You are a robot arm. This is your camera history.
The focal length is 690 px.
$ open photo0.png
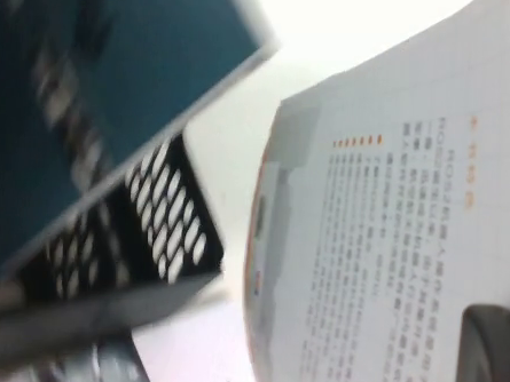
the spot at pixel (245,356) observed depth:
56.2cm
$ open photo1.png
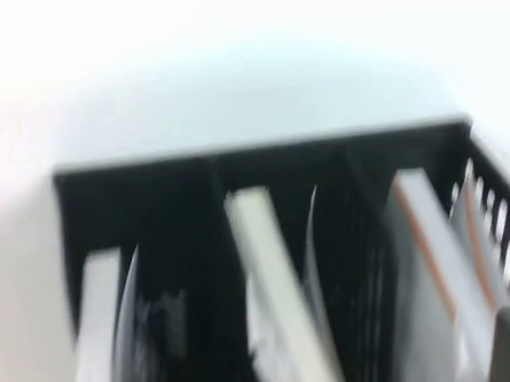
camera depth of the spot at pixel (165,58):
36.4cm
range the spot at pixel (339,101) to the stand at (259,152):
5.7cm
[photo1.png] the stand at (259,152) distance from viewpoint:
41.0cm
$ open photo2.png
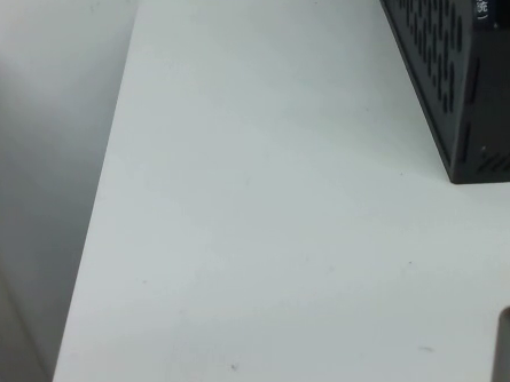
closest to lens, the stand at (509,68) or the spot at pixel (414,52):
The stand at (509,68)
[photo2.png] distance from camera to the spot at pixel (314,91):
46.5cm
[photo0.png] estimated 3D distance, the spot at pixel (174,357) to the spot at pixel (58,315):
14.6cm
